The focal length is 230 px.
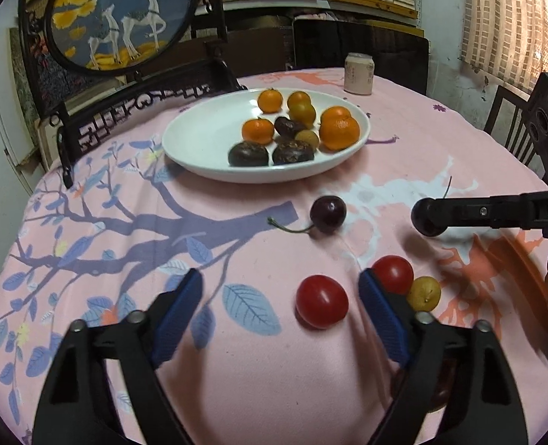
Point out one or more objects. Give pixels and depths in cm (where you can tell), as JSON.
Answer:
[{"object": "red cherry tomato", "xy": [321, 301], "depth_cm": 11.8}, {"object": "drink can", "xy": [360, 73], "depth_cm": 38.0}, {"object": "small yellow fruit", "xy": [424, 293], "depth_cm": 11.6}, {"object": "round deer screen", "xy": [122, 19]}, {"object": "white plate", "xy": [205, 135], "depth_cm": 29.0}]

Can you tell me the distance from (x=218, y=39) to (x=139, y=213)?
1.325ft

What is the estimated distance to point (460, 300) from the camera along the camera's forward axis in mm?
123

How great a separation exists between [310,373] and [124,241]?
0.184 m

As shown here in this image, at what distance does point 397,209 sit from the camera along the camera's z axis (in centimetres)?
19.1

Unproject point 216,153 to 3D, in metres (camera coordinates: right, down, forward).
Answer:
(-0.069, -0.081, 0.259)

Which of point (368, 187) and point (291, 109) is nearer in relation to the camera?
point (368, 187)

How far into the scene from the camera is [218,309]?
140 mm

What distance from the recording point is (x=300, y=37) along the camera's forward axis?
850 mm

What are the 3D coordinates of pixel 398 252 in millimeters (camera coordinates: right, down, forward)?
(96, 24, 160)

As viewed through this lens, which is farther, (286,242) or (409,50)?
(409,50)

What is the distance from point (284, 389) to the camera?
104 mm

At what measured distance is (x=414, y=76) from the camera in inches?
42.87

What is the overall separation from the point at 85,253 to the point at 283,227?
19.8 cm

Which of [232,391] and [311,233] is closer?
[232,391]

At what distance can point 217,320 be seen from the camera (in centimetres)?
13.5

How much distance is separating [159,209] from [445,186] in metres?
0.306

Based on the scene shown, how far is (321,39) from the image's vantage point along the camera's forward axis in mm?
867
